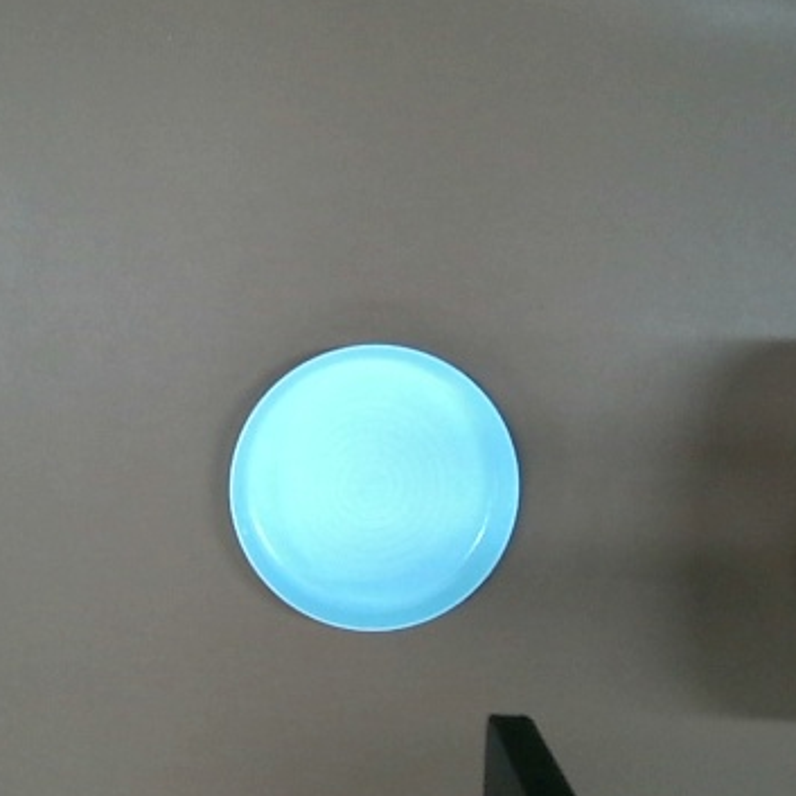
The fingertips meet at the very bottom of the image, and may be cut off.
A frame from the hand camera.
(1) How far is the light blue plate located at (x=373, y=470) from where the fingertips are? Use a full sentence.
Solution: The gap between the jaw tips and the light blue plate is about 42 centimeters.
